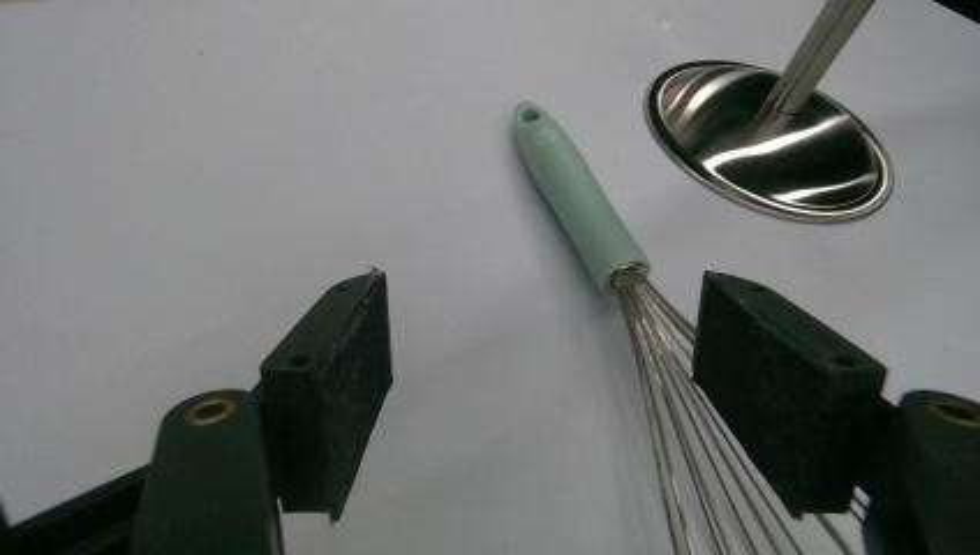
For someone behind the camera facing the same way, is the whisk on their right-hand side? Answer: yes
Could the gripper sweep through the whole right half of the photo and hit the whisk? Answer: yes
